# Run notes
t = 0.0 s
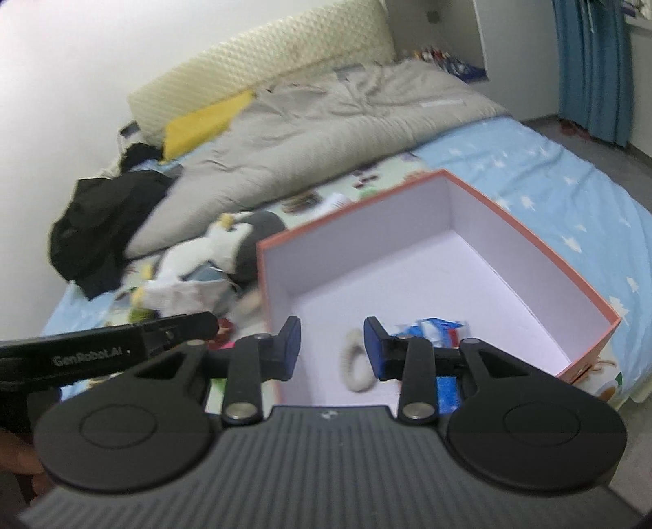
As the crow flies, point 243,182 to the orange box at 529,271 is 25.7 inches.
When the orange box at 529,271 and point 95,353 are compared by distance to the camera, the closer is point 95,353.
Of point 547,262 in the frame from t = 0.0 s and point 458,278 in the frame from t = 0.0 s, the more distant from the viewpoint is point 458,278 in the frame from t = 0.0 s.
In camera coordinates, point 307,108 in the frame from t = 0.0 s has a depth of 41.6 inches.
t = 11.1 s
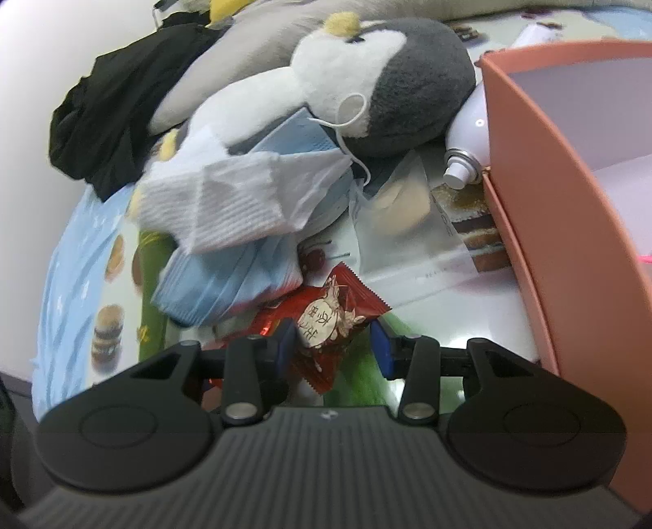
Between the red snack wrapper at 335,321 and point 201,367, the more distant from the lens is the red snack wrapper at 335,321.
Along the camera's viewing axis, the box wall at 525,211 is 5.2 inches out.
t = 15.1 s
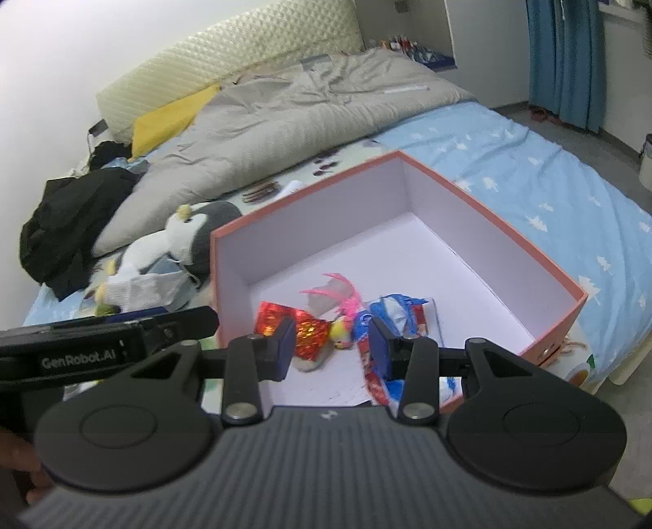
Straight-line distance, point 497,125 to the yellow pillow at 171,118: 66.8 inches.
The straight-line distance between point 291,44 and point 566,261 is 74.1 inches.
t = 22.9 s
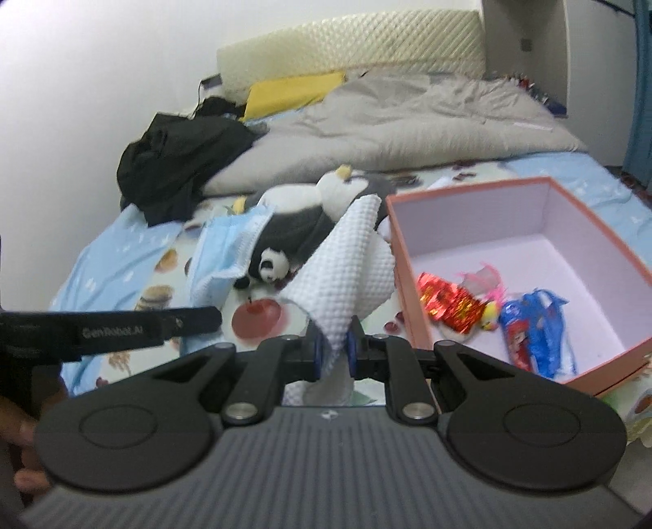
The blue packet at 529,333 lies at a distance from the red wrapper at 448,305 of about 4.6 inches.
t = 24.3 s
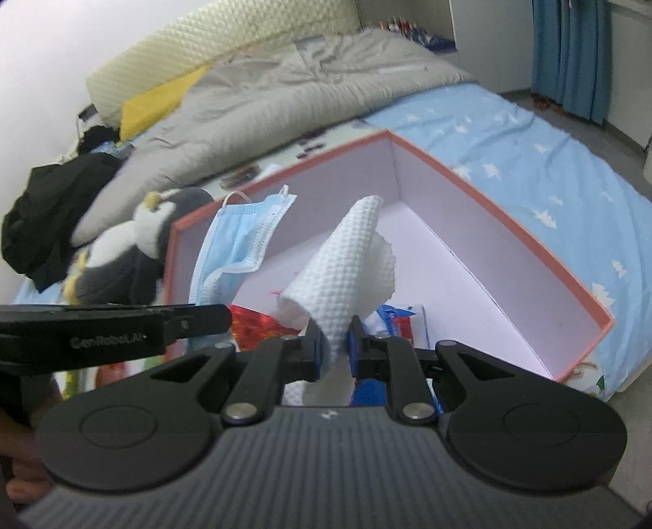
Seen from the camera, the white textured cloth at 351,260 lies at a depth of 5.3 inches.
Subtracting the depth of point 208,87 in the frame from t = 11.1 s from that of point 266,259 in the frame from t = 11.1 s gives -8.2 inches.
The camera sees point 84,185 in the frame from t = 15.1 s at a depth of 30.3 inches.
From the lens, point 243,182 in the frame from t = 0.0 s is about 28.5 inches away.
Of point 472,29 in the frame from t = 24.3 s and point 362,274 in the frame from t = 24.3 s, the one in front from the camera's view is point 362,274 in the frame from t = 24.3 s.
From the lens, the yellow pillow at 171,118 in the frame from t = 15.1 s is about 59.2 inches away.
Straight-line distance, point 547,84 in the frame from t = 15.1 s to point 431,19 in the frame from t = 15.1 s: 37.6 inches.
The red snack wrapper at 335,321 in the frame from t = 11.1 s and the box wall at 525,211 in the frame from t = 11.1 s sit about 4.4 inches from each other.
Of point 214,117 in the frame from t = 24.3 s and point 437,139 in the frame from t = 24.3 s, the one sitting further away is point 214,117 in the frame from t = 24.3 s.
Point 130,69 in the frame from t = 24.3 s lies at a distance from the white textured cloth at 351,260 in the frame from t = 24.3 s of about 82.9 inches.
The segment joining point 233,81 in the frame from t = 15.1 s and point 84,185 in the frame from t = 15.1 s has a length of 48.7 inches.
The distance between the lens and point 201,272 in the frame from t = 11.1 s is 7.7 inches.
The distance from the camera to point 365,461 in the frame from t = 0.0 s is 1.7 inches.
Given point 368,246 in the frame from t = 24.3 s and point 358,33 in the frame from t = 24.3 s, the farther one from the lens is point 358,33 in the frame from t = 24.3 s.
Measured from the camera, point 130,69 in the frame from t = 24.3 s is 52.7 inches away.
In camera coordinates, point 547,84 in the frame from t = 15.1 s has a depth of 58.8 inches.
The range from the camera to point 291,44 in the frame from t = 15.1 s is 61.4 inches.
